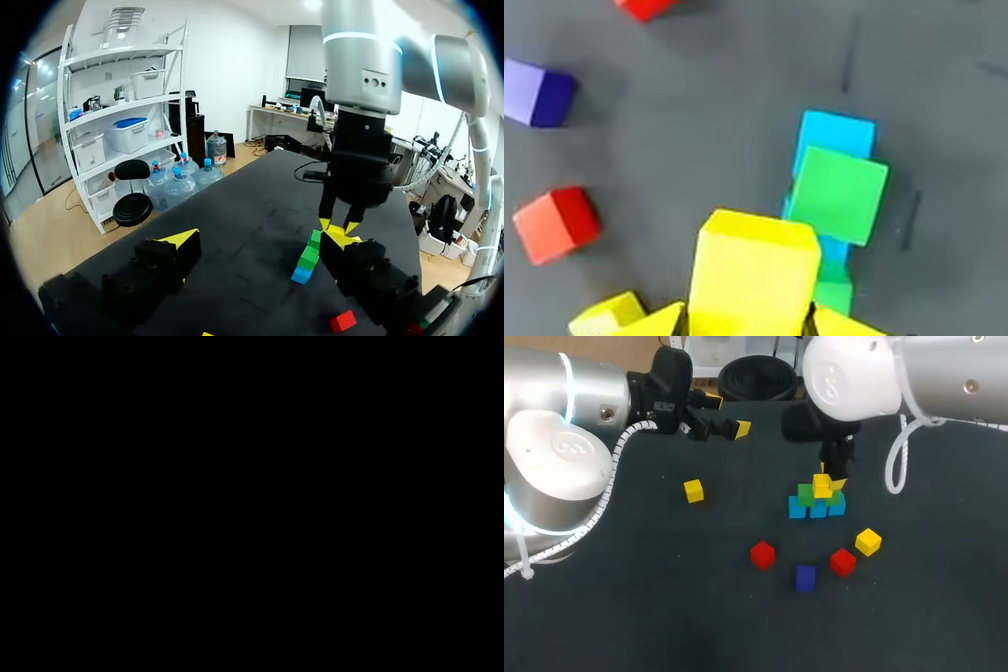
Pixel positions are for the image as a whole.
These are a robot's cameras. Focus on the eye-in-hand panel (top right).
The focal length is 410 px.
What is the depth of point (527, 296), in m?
0.22
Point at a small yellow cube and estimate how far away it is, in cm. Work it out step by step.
Pixel: (752, 275)
Edge pixels: (693, 273), (812, 294)
Apparent size = sqrt((812 - 693)^2 + (294 - 273)^2) = 121 px
Real size: about 3.0 cm
Depth = focal length * real size / apparent size = 410 * 3.0 / 121 = 10.2 cm
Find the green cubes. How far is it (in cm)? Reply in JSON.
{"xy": [839, 196], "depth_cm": 13.9}
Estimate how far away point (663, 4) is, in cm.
19.6
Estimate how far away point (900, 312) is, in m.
0.20
